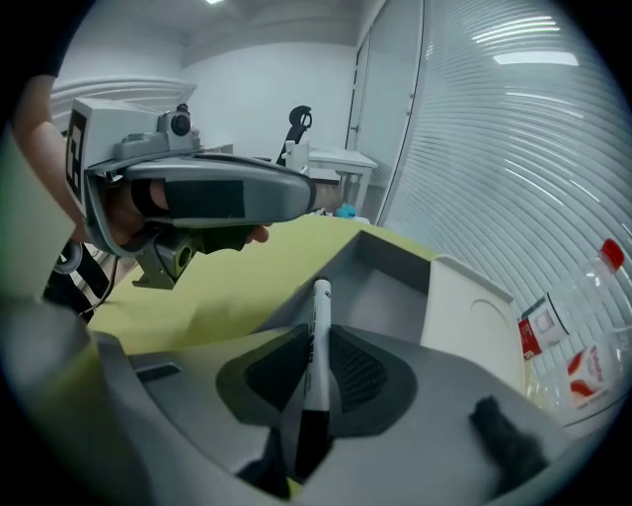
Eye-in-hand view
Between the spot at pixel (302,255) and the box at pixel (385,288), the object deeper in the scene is the spot at pixel (302,255).
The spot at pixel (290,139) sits 95.2 cm from the camera.
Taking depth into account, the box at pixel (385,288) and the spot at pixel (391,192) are 79.9 cm apart.
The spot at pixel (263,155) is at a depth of 244.7 cm.
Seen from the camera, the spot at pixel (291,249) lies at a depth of 27.7 cm.
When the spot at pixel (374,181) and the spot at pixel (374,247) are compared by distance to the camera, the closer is the spot at pixel (374,247).
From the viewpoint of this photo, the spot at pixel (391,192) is 80.5 cm away.
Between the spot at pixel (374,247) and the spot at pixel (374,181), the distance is 107.1 cm.
